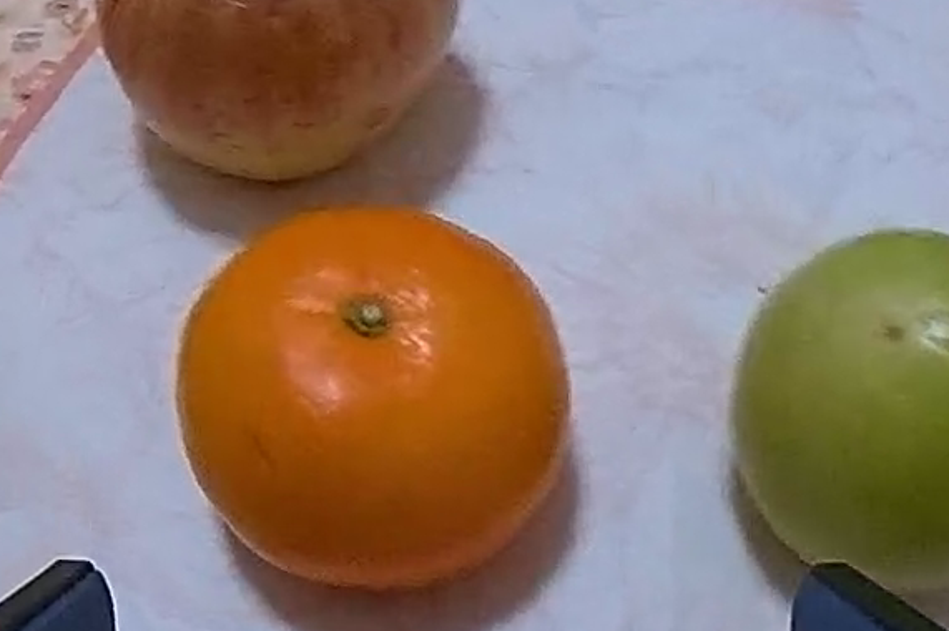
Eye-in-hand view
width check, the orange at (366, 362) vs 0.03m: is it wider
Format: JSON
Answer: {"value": true}
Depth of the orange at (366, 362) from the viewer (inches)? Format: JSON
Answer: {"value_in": 6.6}
